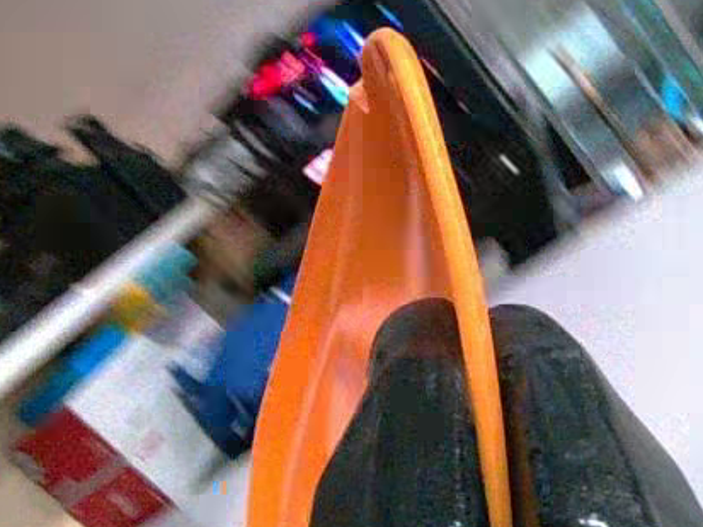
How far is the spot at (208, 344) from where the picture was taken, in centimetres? 97.8 centimetres
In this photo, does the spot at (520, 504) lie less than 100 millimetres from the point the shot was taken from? yep
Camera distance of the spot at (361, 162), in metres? 0.153 metres
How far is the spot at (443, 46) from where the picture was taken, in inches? 44.9 inches
